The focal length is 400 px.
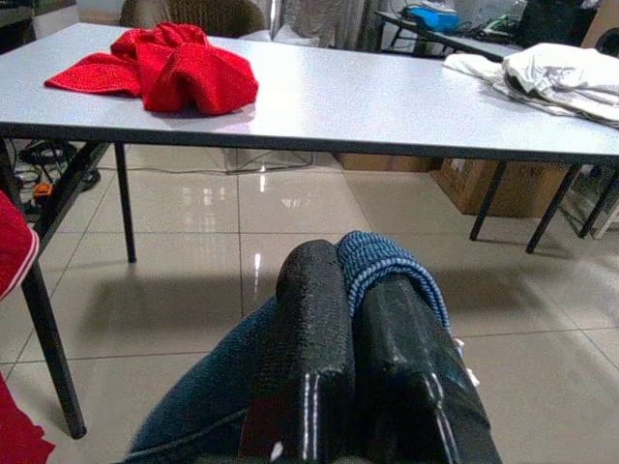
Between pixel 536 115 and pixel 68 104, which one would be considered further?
pixel 536 115

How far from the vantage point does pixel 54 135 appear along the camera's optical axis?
42.1 cm

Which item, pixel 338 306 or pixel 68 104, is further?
pixel 68 104

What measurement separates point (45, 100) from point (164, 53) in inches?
6.31

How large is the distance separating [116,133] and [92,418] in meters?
0.686

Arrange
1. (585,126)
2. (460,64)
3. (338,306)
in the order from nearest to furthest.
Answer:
(338,306)
(585,126)
(460,64)

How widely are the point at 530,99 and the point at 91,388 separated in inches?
43.88

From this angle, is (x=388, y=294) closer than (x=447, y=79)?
Yes

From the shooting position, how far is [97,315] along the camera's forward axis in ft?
3.442

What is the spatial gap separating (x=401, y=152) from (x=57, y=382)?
2.362ft

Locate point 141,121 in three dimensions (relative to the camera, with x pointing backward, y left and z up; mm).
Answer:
(-450, 194, 129)

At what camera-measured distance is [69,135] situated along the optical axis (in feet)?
1.386

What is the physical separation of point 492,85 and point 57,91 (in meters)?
0.836

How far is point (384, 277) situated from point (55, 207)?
27.05 inches

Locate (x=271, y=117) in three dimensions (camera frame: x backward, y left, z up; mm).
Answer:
(-520, 53, 153)

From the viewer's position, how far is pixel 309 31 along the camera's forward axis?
1.630 meters

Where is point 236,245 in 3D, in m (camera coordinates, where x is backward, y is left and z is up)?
(-1.365, 0.259, -0.038)

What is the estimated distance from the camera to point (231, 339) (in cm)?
11.1

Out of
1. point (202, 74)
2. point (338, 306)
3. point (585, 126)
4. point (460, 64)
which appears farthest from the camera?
point (460, 64)

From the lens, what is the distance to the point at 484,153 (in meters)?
0.526

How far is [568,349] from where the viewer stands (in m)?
1.177

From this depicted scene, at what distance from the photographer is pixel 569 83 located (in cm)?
74.0

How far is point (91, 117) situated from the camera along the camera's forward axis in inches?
17.42
